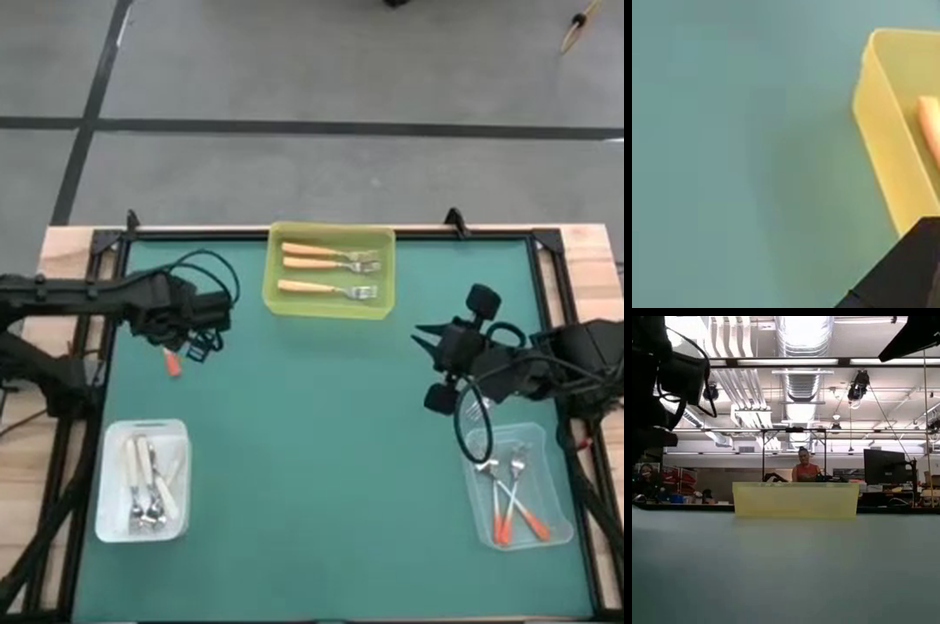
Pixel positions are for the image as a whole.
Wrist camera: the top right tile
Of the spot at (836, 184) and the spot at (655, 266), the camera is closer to the spot at (655, 266).
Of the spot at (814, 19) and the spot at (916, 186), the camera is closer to the spot at (916, 186).
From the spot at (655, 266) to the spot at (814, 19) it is 261 mm.
